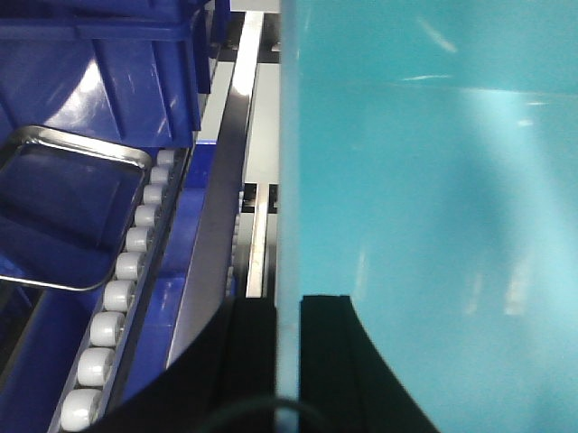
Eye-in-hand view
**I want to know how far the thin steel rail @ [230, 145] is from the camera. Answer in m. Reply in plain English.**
The camera sees the thin steel rail @ [230, 145] at a depth of 0.586 meters.

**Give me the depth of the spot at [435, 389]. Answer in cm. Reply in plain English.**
The camera sees the spot at [435, 389] at a depth of 19.0 centimeters.

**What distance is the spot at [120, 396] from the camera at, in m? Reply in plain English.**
Measured from the camera, the spot at [120, 396] is 0.376 meters away.

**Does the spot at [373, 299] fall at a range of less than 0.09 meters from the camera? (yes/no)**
no

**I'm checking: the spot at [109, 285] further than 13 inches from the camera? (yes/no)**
yes

